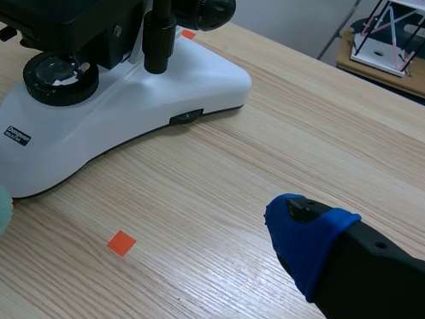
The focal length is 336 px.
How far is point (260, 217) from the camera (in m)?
0.334
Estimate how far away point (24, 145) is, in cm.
28.1
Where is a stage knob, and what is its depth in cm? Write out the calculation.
Position in the image: (155, 33)
Opposite edges: (143, 32), (174, 35)
Size in the image = sqrt((174 - 143)^2 + (35 - 32)^2) = 31 px
Real size: about 2.6 cm
Depth = focal length * real size / size in the image = 336 * 2.6 / 31 = 28.2 cm
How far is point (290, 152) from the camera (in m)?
0.383
